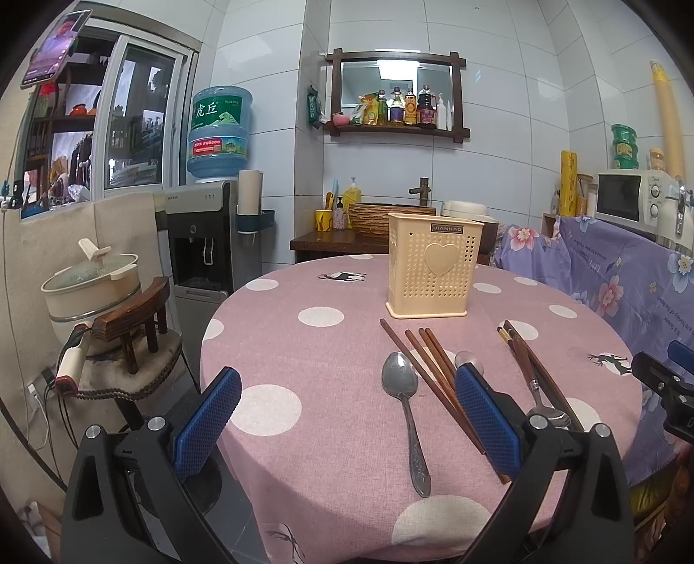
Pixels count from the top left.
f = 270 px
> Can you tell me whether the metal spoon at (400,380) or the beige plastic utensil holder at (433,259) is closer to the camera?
metal spoon
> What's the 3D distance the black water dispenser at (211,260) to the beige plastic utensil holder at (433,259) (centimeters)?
84.6
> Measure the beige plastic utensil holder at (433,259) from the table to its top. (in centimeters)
14.8
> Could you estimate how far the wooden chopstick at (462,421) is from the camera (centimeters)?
20.3
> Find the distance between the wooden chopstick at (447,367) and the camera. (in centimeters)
27.6
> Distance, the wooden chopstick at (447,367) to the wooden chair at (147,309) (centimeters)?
50.0
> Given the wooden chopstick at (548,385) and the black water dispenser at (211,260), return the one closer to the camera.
wooden chopstick
